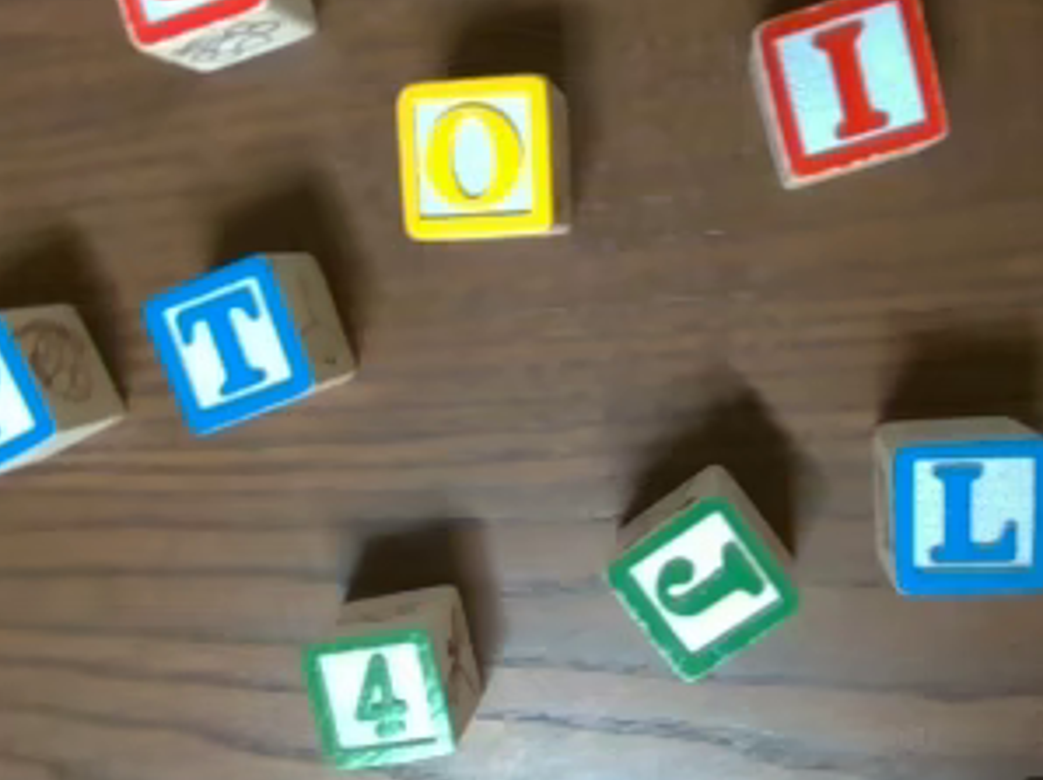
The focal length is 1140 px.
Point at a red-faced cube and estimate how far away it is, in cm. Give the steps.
Position in the image: (845, 71)
Opposite edges: (760, 108), (931, 59)
Apparent size = √((931 − 760)² + (108 − 59)²) = 178 px
Actual size ≈ 3.2 cm
Depth = focal length × actual size / apparent size = 1140 × 3.2 / 178 = 20.5 cm
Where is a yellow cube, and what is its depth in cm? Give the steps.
Position in the image: (477, 124)
Opposite edges: (400, 157), (565, 157)
Apparent size = 565 − 400 = 165 px
Actual size ≈ 3.2 cm
Depth = focal length × actual size / apparent size = 1140 × 3.2 / 165 = 22.1 cm
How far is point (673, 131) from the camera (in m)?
0.24
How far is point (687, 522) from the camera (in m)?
0.23
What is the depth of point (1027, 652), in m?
0.25
